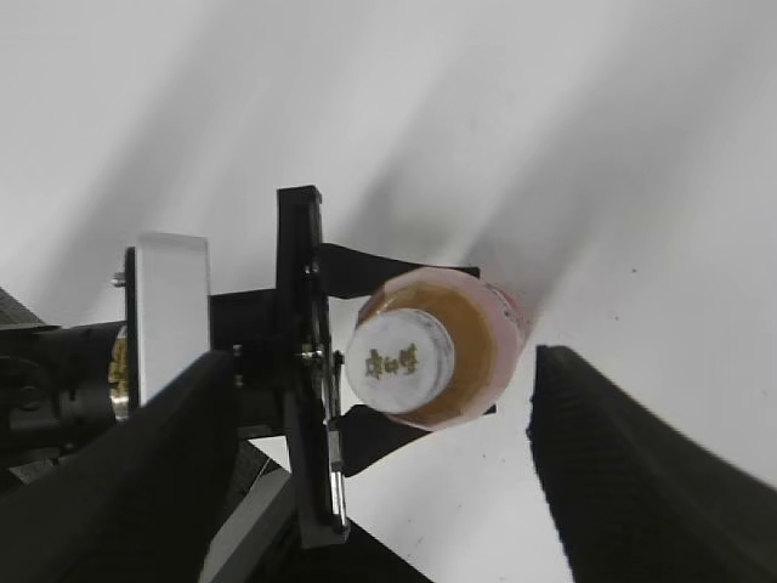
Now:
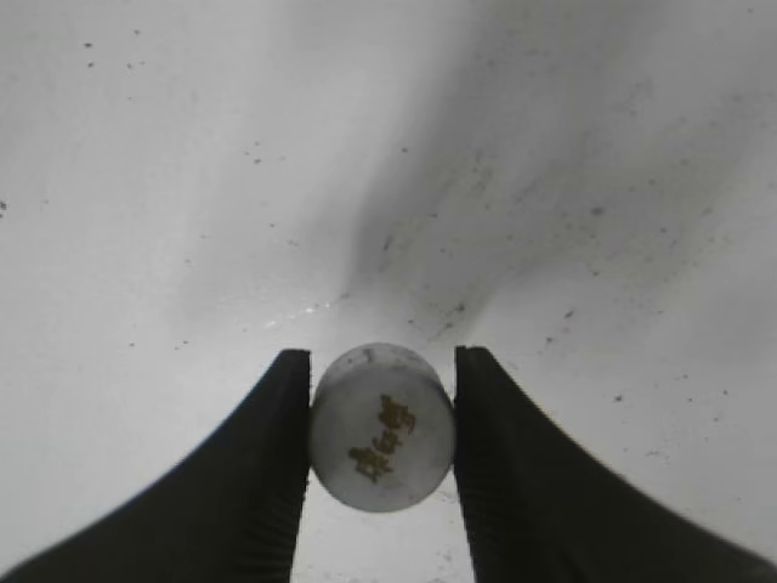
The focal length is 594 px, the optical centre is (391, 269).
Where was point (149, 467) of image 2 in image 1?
out of view
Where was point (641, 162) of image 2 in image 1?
out of view
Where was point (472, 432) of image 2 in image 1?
on the gripper
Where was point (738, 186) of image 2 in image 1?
out of view
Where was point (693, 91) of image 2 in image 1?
out of view
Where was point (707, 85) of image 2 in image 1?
out of view
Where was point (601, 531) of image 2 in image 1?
on the gripper
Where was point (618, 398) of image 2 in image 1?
out of view
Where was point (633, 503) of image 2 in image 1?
on the gripper
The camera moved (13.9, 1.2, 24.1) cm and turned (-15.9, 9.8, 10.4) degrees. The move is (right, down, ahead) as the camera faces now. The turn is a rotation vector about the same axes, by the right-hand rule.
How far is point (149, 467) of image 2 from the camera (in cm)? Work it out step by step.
Match in image 1: out of view, so can't triangulate
Depth by eye ≈ 17.4 cm
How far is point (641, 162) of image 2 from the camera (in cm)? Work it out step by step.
Match in image 1: out of view, so can't triangulate
Depth by eye ≈ 13.9 cm
